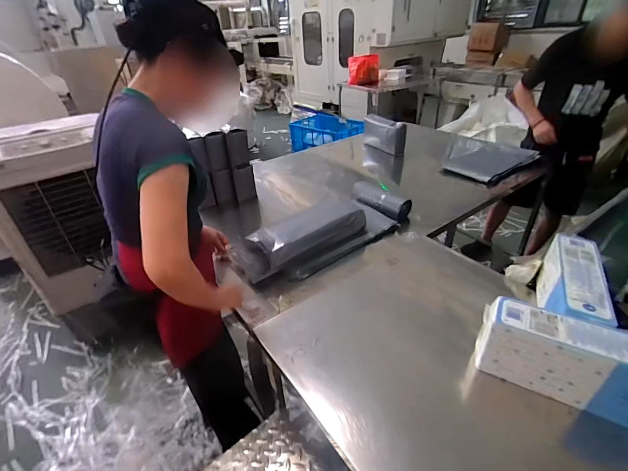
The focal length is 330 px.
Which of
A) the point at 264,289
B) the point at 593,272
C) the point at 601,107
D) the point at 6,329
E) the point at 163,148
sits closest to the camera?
the point at 163,148

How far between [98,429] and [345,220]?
4.684ft

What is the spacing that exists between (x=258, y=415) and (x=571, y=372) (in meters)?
1.17

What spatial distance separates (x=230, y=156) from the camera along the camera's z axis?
1444 mm

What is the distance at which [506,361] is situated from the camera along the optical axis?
694mm

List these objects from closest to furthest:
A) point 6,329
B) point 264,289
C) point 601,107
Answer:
point 264,289, point 601,107, point 6,329

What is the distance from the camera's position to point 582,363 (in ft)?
2.01

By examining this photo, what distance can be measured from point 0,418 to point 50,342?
0.45 m

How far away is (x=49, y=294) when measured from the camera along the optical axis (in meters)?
1.52

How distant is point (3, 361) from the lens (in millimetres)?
1772

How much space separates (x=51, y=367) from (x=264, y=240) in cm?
157.2

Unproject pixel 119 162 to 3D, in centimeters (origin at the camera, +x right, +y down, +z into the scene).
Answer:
(-41.6, -15.6, 70.1)

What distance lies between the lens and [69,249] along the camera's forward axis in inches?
59.89

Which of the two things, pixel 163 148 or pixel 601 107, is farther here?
pixel 601 107

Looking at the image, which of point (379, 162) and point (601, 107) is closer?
point (601, 107)

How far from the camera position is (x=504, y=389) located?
0.73 meters

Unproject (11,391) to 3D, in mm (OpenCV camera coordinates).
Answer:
(-1504, 773, 1626)

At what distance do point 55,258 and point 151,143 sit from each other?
1200 mm

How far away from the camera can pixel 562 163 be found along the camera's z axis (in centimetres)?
183.4

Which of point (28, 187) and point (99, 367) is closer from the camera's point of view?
point (28, 187)

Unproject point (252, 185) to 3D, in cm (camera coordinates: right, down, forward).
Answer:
(-28.7, -23.5, 154.3)

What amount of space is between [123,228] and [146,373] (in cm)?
119.4

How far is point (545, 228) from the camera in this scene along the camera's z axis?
229.7 cm
